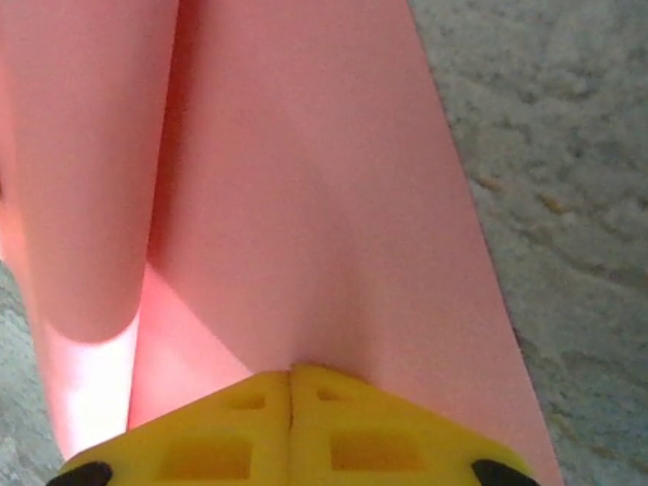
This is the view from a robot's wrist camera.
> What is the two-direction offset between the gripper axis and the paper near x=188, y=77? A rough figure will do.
left: 1 inch and up: 2 inches
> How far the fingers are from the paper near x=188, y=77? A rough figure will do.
2 inches
